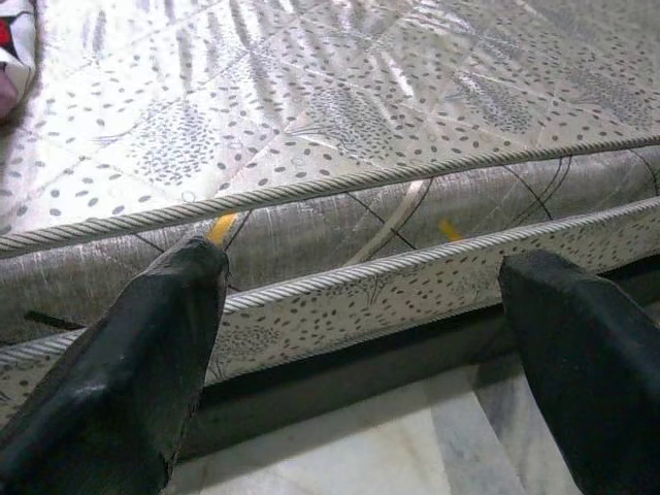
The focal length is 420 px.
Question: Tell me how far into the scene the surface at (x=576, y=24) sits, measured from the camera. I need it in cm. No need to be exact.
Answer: approximately 60 cm

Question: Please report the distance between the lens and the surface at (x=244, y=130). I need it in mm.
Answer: approximately 351 mm

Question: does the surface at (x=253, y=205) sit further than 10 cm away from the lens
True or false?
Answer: true

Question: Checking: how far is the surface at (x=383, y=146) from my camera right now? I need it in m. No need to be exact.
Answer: approximately 0.36 m

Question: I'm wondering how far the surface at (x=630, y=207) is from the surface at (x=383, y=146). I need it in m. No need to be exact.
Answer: approximately 0.29 m

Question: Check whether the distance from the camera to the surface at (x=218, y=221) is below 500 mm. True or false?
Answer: true

